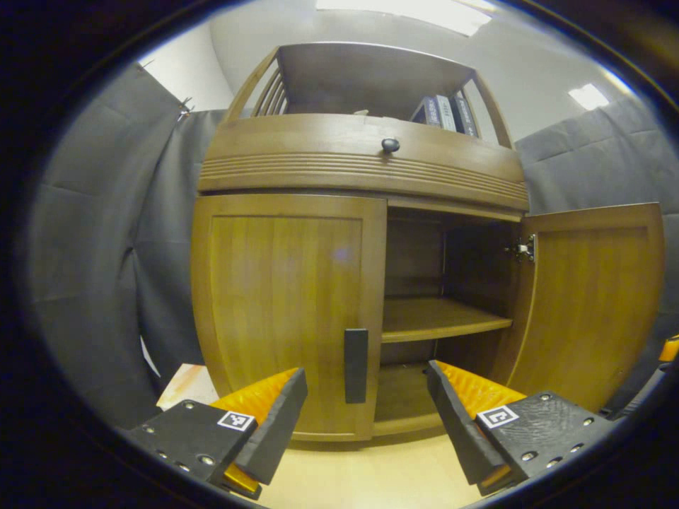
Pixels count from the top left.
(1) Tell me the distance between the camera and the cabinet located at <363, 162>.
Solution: I'd say 0.308 metres.
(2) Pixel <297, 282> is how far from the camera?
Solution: The camera is 0.304 metres from pixel <297, 282>.
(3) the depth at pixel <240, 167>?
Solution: It's about 0.299 metres away.
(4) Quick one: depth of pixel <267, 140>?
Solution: I'd estimate 0.303 metres.
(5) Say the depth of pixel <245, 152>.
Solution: The depth is 0.300 metres.
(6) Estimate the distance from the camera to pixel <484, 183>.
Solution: Estimated at 0.309 metres.
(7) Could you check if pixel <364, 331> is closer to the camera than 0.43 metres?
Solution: yes
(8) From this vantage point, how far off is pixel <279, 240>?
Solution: It's about 0.302 metres away.
